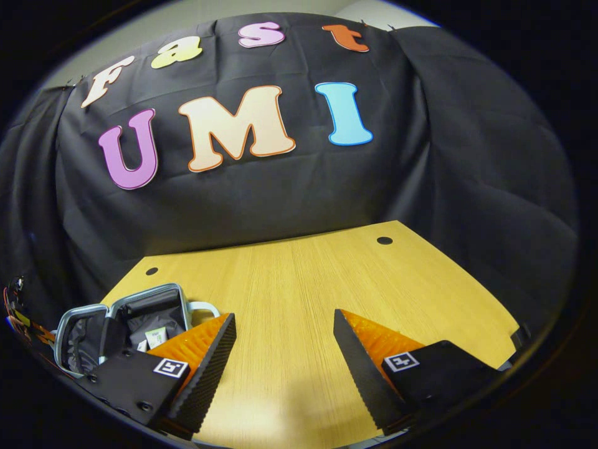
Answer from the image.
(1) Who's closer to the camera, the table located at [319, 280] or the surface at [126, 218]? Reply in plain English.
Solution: Between the surface at [126, 218] and the table located at [319, 280], the nearer to the camera turns out to be the table located at [319, 280].
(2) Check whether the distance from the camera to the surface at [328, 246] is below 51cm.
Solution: no
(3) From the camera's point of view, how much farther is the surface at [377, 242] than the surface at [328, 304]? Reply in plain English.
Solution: Taking the surface at [328, 304] as the reference, the surface at [377, 242] is farther away by 23.7cm.
